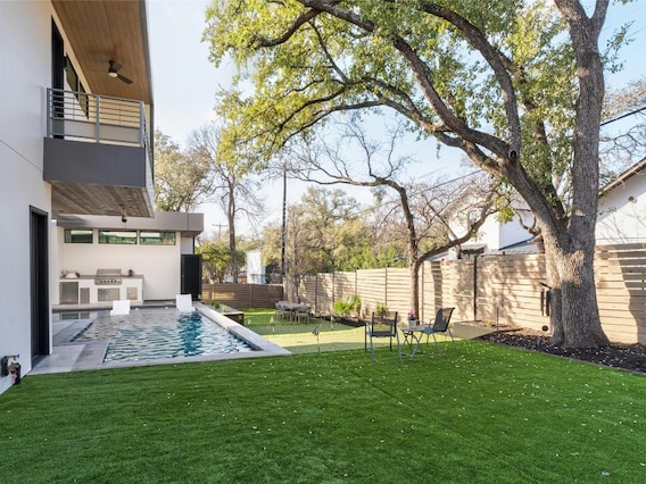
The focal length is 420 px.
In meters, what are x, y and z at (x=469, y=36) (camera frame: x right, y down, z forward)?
(2.61, -3.68, 7.58)

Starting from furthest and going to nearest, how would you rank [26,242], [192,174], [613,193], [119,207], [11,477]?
[192,174]
[613,193]
[119,207]
[26,242]
[11,477]

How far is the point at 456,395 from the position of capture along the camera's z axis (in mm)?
4787

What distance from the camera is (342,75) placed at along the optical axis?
9834 millimetres

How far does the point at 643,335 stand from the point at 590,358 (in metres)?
1.33

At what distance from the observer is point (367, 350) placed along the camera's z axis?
765cm

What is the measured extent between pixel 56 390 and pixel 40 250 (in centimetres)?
291

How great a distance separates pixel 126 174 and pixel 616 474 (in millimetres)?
7373

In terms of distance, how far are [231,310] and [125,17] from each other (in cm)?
1112

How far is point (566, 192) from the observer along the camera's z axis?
36.3 feet

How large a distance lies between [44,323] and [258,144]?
6.55 metres

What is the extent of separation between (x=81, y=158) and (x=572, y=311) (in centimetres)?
866

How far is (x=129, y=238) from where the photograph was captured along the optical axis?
60.0 ft

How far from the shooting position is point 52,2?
7075 millimetres

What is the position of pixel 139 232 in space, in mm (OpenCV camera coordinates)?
(-8245, -430, 18469)

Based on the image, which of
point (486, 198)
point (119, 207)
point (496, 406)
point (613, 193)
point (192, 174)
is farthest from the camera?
point (192, 174)

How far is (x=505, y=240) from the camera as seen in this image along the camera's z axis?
23.4 metres

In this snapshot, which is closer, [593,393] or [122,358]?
[593,393]

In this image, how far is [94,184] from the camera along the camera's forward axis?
7.05 metres

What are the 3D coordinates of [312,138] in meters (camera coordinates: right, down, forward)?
(-0.33, -3.12, 12.54)

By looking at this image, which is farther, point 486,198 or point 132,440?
point 486,198

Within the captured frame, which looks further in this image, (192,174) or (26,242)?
(192,174)

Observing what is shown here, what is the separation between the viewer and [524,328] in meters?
9.46
